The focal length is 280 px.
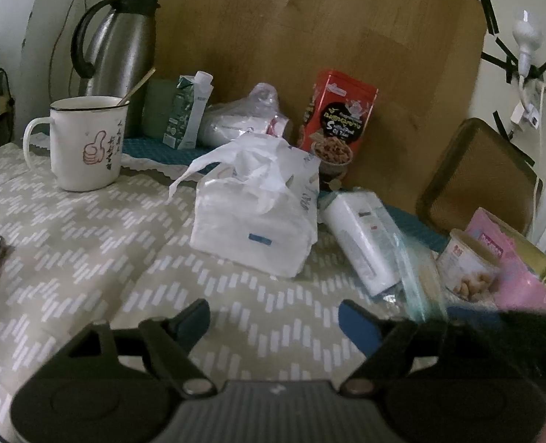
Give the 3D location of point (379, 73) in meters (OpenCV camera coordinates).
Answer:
(0.187, -0.266, 0.409)

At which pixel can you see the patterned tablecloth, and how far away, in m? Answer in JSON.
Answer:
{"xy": [88, 260], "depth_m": 0.141}

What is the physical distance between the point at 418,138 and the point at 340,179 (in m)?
0.21

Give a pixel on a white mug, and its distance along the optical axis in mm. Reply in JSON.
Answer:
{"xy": [84, 143], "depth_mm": 187}

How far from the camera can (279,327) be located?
0.15m

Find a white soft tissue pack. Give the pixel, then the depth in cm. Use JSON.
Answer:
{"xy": [257, 224], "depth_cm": 17.6}

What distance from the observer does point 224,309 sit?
15.0 centimetres

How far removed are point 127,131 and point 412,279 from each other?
16.84 inches

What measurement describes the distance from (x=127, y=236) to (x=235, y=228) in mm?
77

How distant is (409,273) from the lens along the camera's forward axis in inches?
6.57

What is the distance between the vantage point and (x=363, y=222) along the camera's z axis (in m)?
0.21

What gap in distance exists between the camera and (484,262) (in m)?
0.22

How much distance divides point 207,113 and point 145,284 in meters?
0.33

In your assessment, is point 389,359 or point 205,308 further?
point 205,308

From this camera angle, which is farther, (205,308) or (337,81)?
(337,81)

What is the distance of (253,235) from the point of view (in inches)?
7.06

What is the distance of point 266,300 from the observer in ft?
0.55

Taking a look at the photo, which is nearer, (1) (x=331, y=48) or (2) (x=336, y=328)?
(2) (x=336, y=328)

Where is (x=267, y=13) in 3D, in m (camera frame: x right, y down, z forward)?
(-0.012, -0.363, 0.374)

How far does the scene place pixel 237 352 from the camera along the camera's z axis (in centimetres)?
12.9
